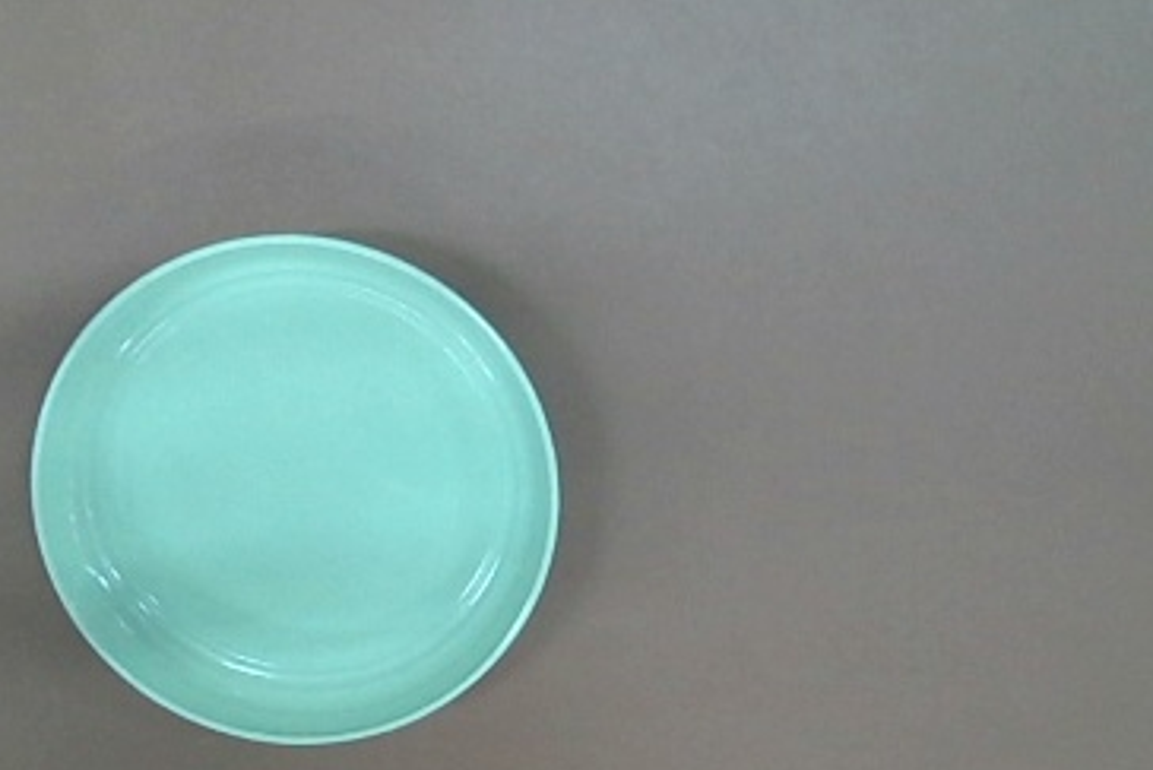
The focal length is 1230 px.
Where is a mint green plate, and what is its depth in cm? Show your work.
Position in the image: (293, 470)
Edges: (109, 305), (481, 677)
Size in the image = √((481 - 109)² + (677 - 305)²) = 526 px
Real size ≈ 19.7 cm
Depth = focal length × real size / size in the image = 1230 × 19.7 / 526 = 46.1 cm
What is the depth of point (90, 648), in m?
0.501
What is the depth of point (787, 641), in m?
0.502
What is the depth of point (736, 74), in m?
0.447
